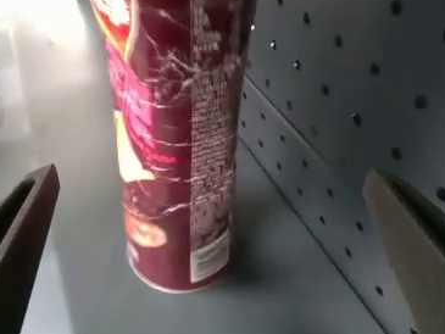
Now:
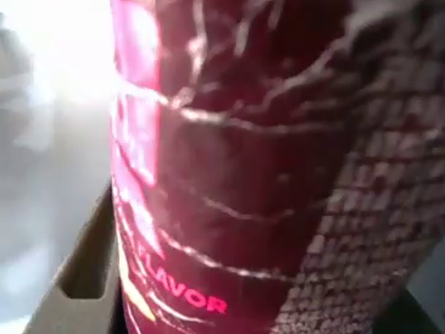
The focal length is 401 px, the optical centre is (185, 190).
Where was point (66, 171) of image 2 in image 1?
[42, 143]
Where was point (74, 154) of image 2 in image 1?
[47, 130]
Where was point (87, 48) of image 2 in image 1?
[44, 49]
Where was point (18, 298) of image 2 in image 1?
hidden
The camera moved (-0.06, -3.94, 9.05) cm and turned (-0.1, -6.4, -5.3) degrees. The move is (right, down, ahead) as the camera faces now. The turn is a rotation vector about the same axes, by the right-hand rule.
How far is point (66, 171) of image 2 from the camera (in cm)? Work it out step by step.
Same point in image 1: (42, 143)
Lens distortion: small
Corrected for the turn = (42, 143) rotated by (0.1, 6.4, 5.3) degrees = (95, 133)
Parallax in y = 133 - 171 = -38 px
Pixels from centre = 133 - 190 = -57 px
Depth = (focal length · move down - pixels from centre · move ahead) / parallax = (401 · (-3.94) - (-57) · 9.05) / (-38) = (-1579.94 - (-515.85)) / (-38) = -1064.09 / (-38) = 28.0 cm
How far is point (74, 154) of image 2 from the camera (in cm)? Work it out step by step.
Same point in image 1: (47, 130)
Lens distortion: small
Corrected for the turn = (47, 130) rotated by (0.1, 6.4, 5.3) degrees = (101, 121)
Parallax in y = 121 - 154 = -33 px
Pixels from centre = 121 - 190 = -69 px
Depth = (focal length · move down - pixels from centre · move ahead) / parallax = (401 · (-3.94) - (-69) · 9.05) / (-33) = (-1579.94 - (-624.45)) / (-33) = -955.49 / (-33) = 29.0 cm
